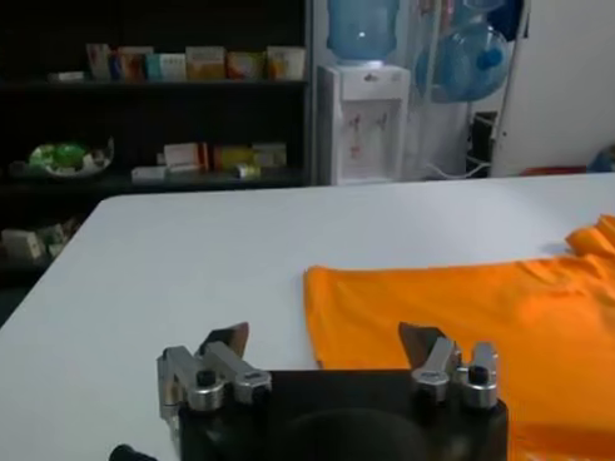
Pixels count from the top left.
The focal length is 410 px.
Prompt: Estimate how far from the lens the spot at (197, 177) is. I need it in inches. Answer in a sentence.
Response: The spot at (197, 177) sits 66.9 in from the camera.

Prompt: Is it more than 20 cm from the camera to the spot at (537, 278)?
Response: Yes

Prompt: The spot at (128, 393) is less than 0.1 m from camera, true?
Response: No

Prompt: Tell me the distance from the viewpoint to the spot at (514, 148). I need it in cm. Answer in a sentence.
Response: The z-distance from the camera to the spot at (514, 148) is 209.7 cm.

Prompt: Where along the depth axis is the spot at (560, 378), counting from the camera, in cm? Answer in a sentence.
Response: The spot at (560, 378) has a depth from the camera of 30.9 cm.

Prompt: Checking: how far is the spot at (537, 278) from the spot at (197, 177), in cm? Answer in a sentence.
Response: The segment joining the spot at (537, 278) and the spot at (197, 177) has a length of 147.0 cm.

